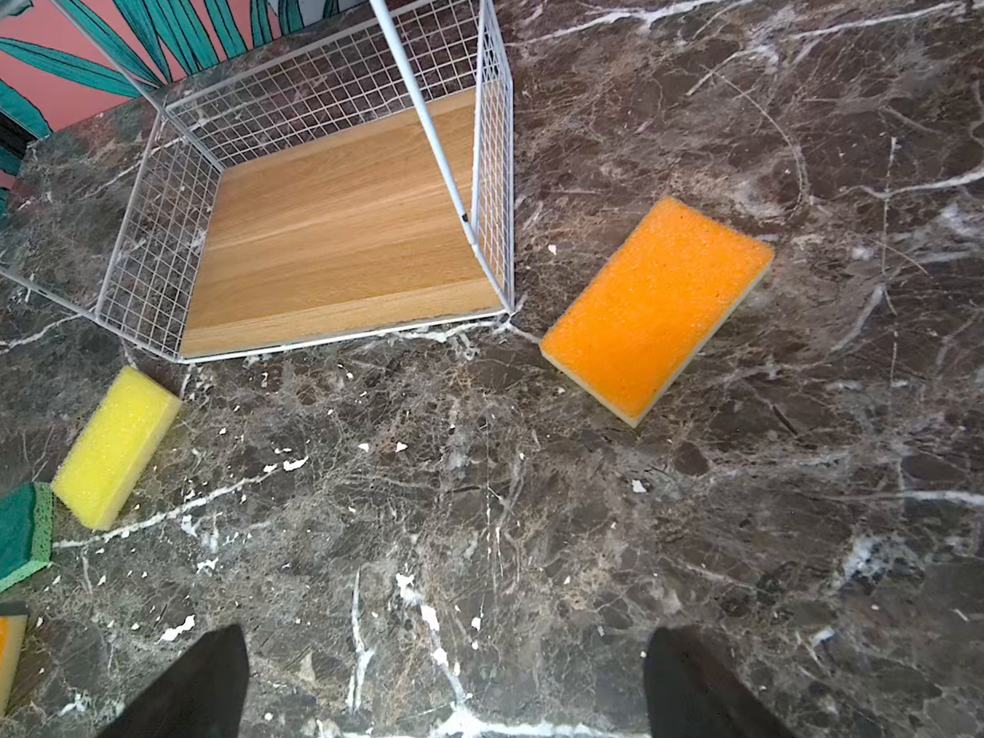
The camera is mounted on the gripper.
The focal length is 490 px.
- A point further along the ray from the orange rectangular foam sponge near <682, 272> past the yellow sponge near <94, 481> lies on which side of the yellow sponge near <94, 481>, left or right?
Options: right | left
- left
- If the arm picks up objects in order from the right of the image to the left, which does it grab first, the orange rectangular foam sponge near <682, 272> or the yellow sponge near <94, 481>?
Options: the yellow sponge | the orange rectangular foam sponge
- the orange rectangular foam sponge
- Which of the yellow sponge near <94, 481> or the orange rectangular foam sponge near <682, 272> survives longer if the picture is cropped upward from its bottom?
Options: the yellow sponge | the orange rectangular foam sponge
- the orange rectangular foam sponge
